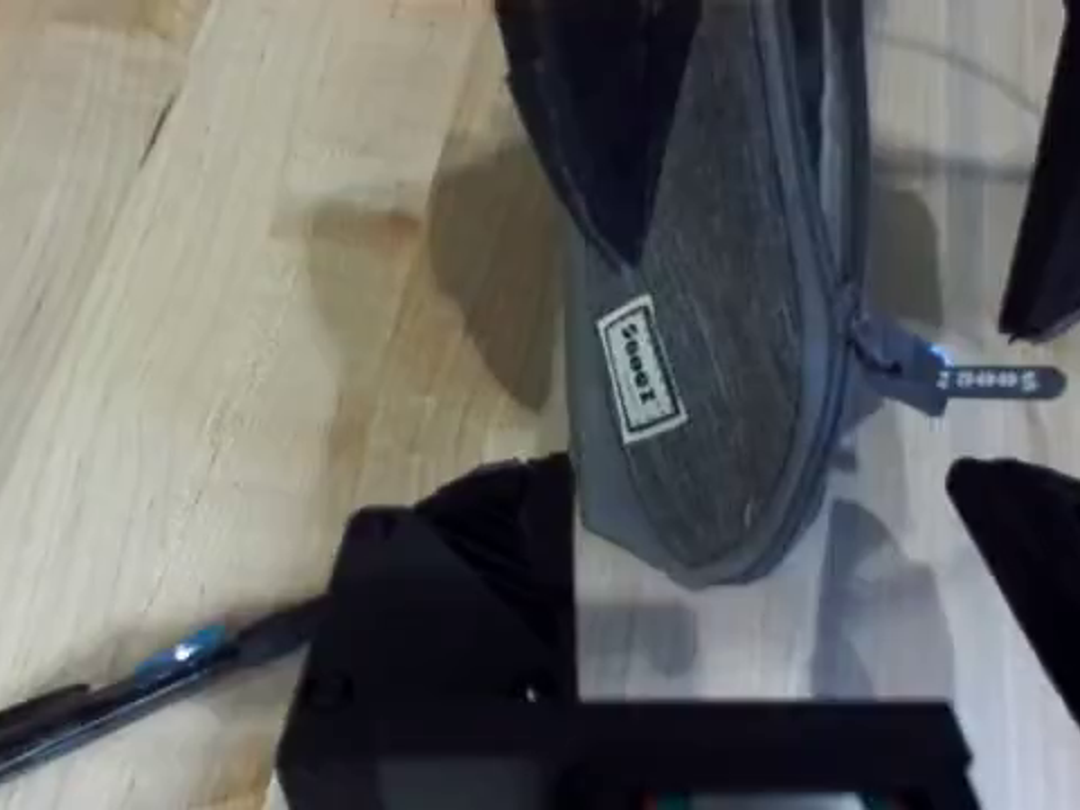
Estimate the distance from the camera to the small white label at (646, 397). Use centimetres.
21.9 cm

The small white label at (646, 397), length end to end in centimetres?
3.7 cm

